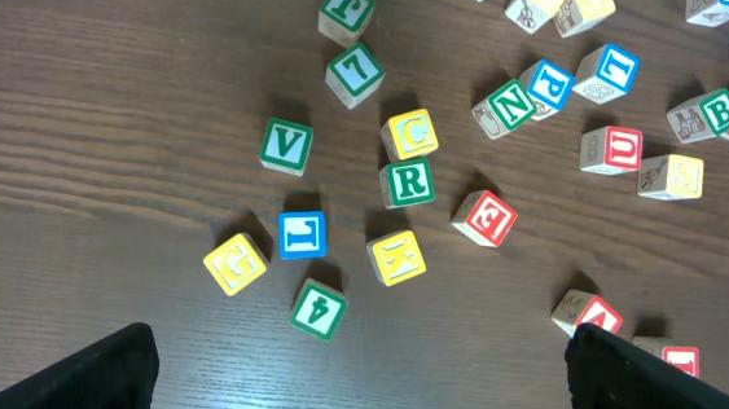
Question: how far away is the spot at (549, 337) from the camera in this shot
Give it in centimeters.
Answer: 32.9 cm

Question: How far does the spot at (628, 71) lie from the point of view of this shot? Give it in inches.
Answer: 12.5 in

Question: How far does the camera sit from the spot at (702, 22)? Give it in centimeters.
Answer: 36.0 cm

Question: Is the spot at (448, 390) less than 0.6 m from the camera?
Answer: Yes

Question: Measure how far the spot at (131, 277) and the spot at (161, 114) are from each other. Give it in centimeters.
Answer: 11.7 cm

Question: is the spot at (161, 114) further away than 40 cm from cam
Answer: No

